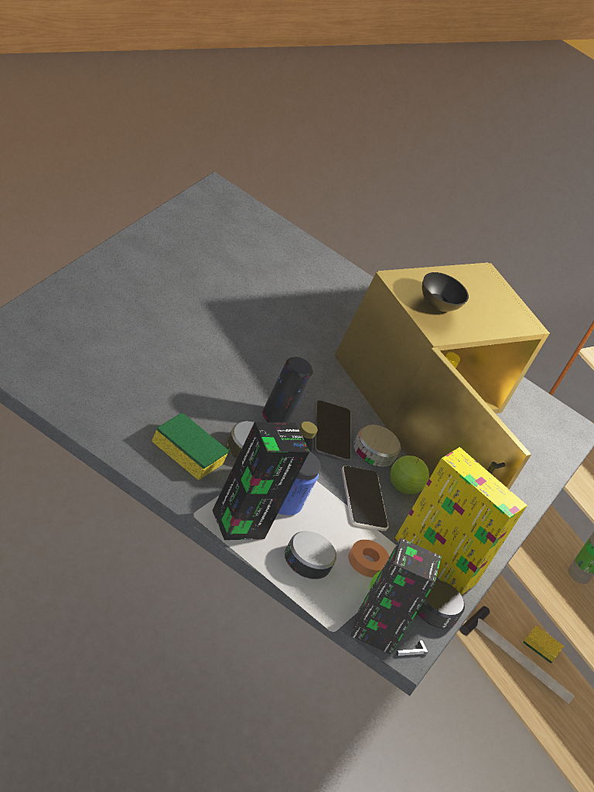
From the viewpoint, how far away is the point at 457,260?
5.544 metres

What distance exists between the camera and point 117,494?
416.3 centimetres

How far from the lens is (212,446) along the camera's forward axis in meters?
2.953

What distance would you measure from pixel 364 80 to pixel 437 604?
3.698m

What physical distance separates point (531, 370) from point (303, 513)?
7.846 ft

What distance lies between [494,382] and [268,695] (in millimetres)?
972

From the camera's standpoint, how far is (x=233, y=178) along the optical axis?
5.415 metres

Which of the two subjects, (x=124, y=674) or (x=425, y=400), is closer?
(x=425, y=400)

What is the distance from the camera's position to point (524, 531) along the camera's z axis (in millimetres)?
3152

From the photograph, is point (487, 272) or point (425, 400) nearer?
point (425, 400)

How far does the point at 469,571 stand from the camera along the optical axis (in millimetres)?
2918

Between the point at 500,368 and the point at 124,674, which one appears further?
the point at 124,674

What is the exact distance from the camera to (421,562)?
2700 millimetres

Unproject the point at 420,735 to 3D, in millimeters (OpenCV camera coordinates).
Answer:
(289, 796, 3939)

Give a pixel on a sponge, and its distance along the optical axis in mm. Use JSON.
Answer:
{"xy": [189, 445], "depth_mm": 2933}

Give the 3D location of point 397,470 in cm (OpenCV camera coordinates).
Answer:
(18.3, 13.6, 307.3)

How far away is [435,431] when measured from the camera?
10.237ft

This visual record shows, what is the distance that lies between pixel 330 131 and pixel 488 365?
262.3 cm

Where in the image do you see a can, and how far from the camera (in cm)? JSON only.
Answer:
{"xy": [310, 554], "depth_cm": 284.1}
